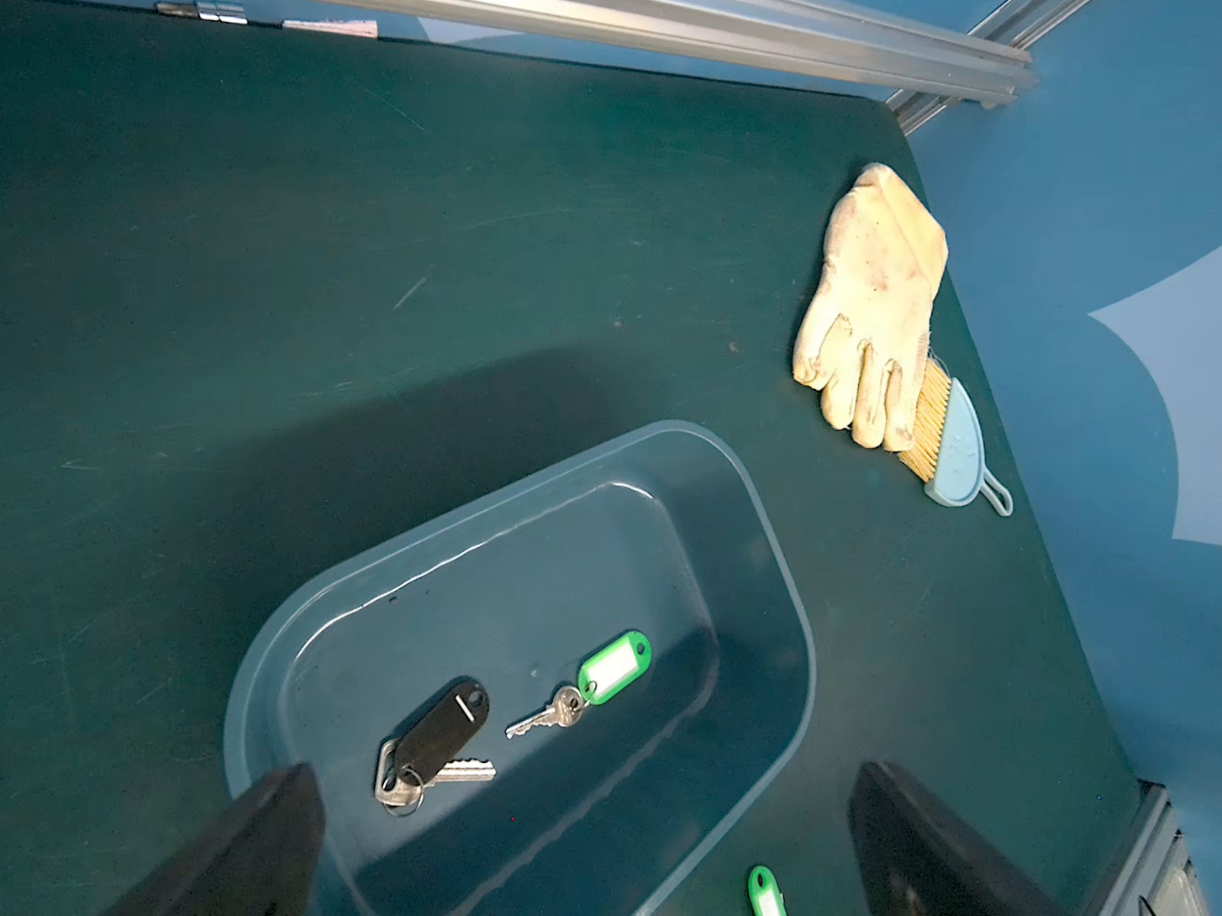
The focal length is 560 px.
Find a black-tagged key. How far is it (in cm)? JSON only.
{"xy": [453, 721], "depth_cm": 25.2}
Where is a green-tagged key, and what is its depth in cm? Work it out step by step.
Location: (621, 661)
Endpoints: (580, 691), (649, 642)
Size in pixels = sqrt((649 - 580)**2 + (691 - 642)**2) = 85 px
Real size ~ 4.5 cm
Distance from the camera = focal length * real size / size in pixels = 560 * 4.5 / 85 = 29.6 cm
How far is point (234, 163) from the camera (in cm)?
25.8
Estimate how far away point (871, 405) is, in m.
0.434
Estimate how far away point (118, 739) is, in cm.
20.2
